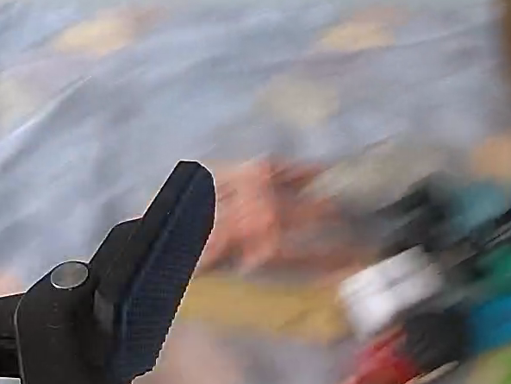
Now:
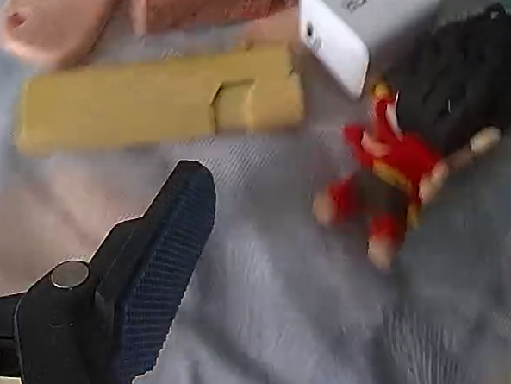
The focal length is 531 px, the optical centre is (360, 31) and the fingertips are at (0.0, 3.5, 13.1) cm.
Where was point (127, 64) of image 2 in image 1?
[230, 284]
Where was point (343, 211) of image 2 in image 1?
out of view
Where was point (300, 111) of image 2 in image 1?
[336, 335]
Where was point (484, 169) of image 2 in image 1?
out of view
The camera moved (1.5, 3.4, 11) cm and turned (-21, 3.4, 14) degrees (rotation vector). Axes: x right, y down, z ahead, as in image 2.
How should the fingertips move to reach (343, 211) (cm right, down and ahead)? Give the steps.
In image 1: out of view, so can't triangulate
Depth ~ 11.8 cm
Right of the camera ~ -0.4 cm
Down from the camera ~ 4.2 cm
Offset = (right, down, depth) - fingertips = (-0.4, 4.2, 11.8) - (0.0, 3.5, 13.1) = (-0.4, 0.7, -1.3) cm
Between the fingers? yes
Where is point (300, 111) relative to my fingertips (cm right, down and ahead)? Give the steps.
In image 1: (336, 335)
Lens distortion: too large to triangulate
Depth ~ 13.3 cm
Right of the camera = (x - centre x) * depth / focal length = (300 - 360) * 13.3 / 531 = -1.5 cm
Down from the camera = (y - centre y) * depth / focal length = (111 - 31) * 13.3 / 531 = 2.0 cm
Offset = (right, down, depth) - fingertips = (-1.5, 2.0, 13.3) - (0.0, 3.5, 13.1) = (-1.5, -1.5, 0.2) cm
Between the fingers? maybe
